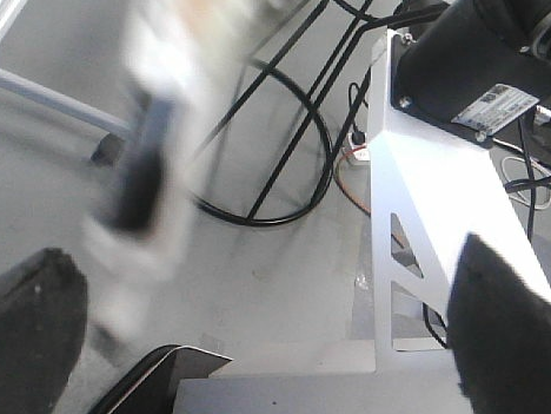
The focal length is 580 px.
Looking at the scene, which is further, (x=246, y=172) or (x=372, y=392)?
(x=246, y=172)

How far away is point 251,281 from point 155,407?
350 mm

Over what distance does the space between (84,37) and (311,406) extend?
3.108 ft

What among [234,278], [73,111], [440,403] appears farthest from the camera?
[234,278]

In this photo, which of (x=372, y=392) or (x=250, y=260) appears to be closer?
(x=372, y=392)

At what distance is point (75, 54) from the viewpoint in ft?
3.887

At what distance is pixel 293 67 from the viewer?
58.41 inches

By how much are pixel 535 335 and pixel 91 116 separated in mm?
1039

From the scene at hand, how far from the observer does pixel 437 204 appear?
1.426ft

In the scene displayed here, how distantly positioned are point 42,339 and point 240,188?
3.741 ft

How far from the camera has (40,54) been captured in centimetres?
114.6

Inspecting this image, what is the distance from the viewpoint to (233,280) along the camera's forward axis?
1.136m

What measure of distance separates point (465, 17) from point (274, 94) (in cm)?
105.2

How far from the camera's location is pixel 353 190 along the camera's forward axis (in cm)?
138.1

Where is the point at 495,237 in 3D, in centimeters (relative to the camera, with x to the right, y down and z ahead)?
(17.2, 2.4, 45.9)

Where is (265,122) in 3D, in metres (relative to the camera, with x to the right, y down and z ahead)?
(-0.024, -0.201, 1.359)

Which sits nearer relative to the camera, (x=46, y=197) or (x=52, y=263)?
(x=52, y=263)

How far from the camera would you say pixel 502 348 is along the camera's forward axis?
3.53 inches

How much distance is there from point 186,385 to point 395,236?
19.62 inches

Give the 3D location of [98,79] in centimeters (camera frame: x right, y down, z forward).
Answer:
(-36.8, -26.4, 118.4)

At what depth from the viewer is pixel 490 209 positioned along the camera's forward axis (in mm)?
455

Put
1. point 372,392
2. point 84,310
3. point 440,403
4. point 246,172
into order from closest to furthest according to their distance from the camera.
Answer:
1. point 84,310
2. point 440,403
3. point 372,392
4. point 246,172

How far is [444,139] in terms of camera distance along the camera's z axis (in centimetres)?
43.5
